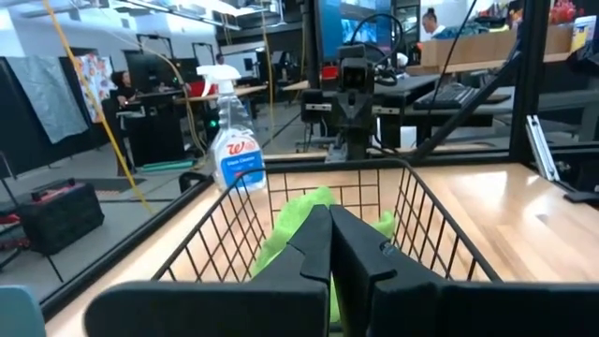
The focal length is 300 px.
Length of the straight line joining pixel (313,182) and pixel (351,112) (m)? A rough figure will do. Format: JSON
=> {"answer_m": 0.21}
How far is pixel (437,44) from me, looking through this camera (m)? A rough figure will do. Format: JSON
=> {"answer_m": 2.15}
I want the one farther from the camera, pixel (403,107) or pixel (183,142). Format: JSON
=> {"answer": "pixel (183,142)"}
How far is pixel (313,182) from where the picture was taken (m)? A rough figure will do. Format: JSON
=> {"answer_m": 0.70}
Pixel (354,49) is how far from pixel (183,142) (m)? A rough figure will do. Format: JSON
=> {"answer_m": 4.10}
